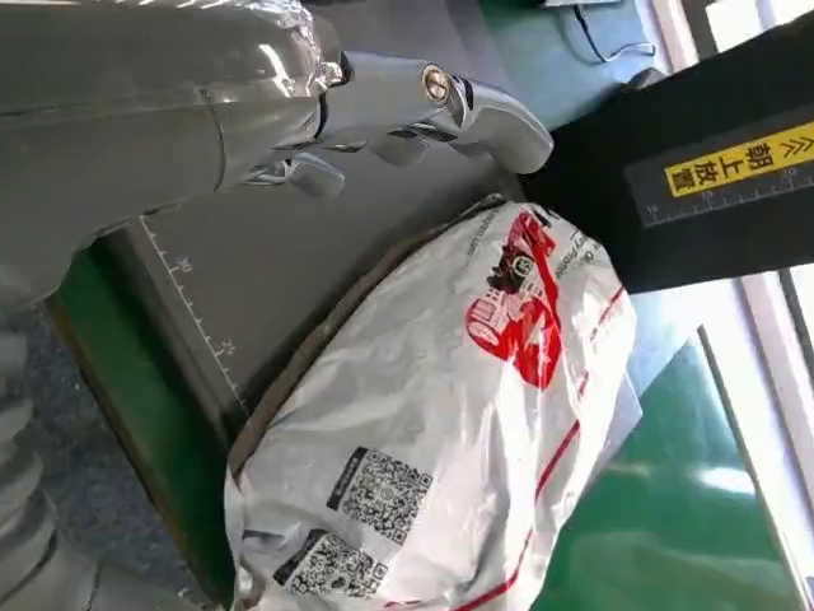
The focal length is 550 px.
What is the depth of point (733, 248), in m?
0.365
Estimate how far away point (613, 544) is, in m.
0.541
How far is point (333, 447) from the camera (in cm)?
26.0
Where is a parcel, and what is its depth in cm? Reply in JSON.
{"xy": [440, 421], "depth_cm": 27.3}
